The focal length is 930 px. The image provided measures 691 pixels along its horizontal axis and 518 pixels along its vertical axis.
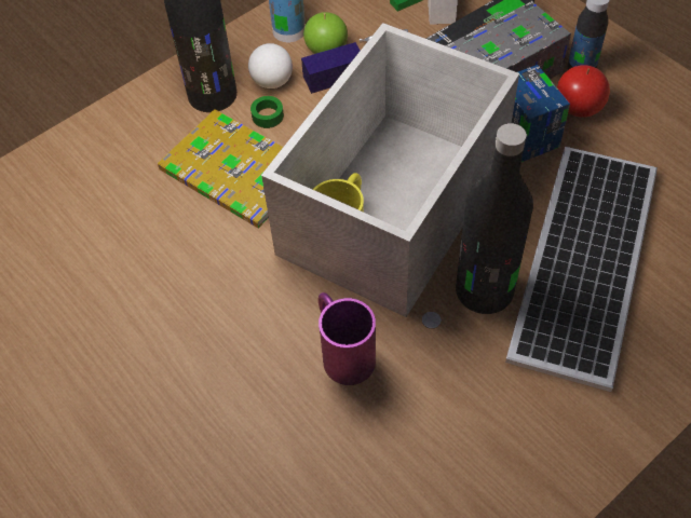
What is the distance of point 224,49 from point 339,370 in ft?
1.67

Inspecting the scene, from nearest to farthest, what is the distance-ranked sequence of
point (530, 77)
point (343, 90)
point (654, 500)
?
point (343, 90)
point (530, 77)
point (654, 500)

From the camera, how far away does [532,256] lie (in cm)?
124.0

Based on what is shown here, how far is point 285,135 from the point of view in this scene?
1.37 m

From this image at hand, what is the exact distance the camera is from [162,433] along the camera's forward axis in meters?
1.11

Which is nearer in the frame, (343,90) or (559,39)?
(343,90)

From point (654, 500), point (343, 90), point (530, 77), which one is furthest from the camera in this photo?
point (654, 500)

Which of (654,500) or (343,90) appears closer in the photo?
(343,90)

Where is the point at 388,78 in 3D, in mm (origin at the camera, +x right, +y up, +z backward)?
(60, 256, -1317)

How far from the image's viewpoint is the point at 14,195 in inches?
52.21

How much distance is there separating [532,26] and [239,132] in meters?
0.46

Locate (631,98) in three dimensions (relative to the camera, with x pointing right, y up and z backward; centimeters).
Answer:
(42.7, 24.0, -139.2)

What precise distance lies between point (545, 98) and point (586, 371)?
15.21 inches

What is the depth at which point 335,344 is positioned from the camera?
3.492ft

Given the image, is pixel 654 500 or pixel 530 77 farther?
pixel 654 500

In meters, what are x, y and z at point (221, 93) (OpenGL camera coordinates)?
(-0.183, 0.245, -1.379)

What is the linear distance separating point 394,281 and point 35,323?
471mm

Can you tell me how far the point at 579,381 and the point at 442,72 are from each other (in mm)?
445

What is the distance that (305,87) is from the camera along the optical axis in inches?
56.15

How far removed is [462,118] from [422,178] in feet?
0.33

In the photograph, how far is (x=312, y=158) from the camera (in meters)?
1.20

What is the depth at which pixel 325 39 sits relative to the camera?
1414mm

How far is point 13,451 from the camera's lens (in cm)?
110.8
